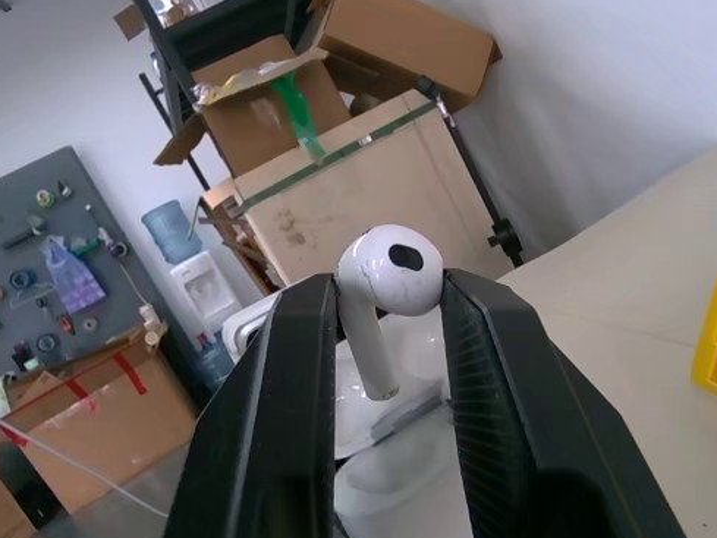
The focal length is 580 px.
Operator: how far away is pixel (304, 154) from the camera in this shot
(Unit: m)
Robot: About 1.067m
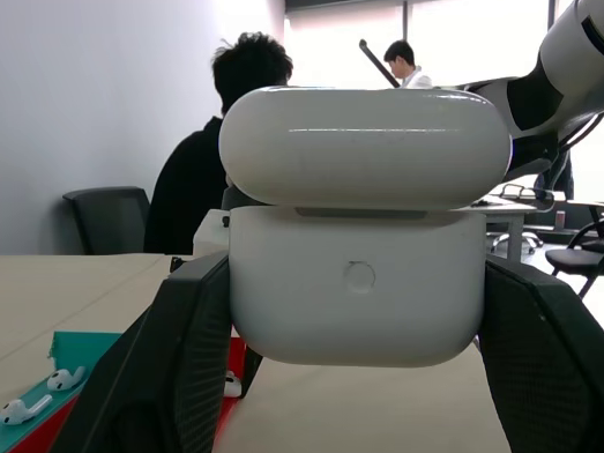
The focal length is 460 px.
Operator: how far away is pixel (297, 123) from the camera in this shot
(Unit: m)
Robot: About 0.078m
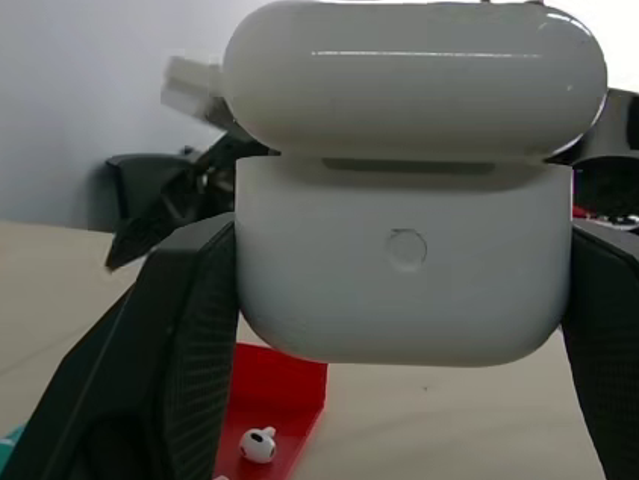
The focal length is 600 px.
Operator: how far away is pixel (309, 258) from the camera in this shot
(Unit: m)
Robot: About 0.087m
